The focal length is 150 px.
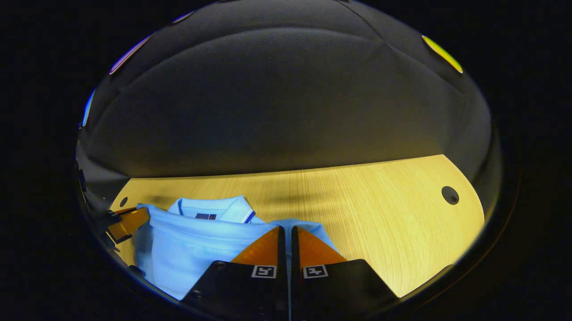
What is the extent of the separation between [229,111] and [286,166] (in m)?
0.139

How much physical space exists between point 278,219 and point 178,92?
0.230 meters

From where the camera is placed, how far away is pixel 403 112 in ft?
0.485

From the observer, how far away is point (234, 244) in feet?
0.461

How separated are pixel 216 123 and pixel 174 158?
142mm

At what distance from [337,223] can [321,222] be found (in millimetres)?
20

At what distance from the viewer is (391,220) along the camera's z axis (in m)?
0.137

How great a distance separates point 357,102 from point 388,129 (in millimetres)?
80

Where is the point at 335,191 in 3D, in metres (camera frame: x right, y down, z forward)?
(0.074, 0.047, 0.204)

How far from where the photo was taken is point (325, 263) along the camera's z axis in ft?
0.226

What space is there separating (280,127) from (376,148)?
0.544 feet

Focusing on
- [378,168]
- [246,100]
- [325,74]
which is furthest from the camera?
[378,168]

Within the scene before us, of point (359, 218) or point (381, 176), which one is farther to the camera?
point (381, 176)

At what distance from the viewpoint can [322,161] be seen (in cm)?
23.7

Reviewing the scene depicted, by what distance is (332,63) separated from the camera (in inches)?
4.27

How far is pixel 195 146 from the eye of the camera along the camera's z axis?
7.59 inches

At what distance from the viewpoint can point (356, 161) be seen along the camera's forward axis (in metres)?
0.237

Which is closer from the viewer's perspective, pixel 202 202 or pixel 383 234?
pixel 383 234

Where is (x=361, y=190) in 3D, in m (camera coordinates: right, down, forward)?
(0.115, 0.046, 0.195)

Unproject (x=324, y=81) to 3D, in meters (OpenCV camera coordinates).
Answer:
(0.041, -0.101, 0.127)

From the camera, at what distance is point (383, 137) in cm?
19.1

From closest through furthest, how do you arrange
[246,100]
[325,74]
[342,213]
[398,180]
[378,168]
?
[325,74] → [246,100] → [342,213] → [398,180] → [378,168]

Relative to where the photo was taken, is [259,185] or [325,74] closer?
[325,74]
